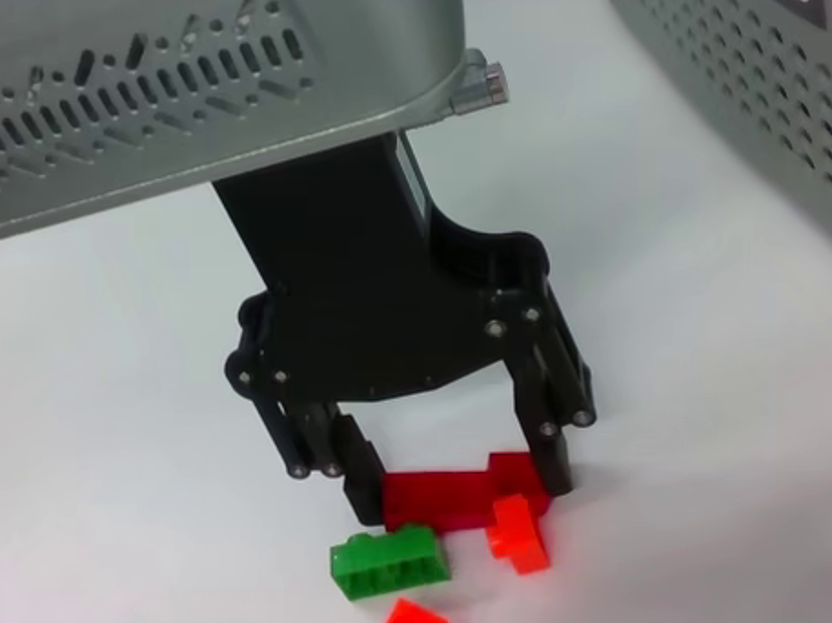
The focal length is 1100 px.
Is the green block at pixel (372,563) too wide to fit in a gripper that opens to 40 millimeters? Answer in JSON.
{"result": false}
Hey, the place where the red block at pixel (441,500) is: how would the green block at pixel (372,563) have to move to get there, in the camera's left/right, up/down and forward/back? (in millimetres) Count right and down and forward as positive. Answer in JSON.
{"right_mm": 20, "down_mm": -15, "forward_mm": 11}
